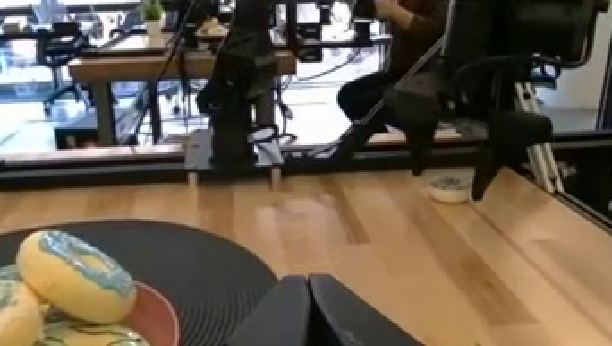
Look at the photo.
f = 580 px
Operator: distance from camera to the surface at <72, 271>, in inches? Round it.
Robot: 13
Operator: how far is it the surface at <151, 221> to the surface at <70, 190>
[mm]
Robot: 170
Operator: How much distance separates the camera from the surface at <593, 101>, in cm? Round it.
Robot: 359
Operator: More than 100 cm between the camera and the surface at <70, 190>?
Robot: No.
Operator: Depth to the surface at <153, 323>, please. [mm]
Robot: 391
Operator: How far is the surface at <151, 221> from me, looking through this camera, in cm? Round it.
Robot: 62
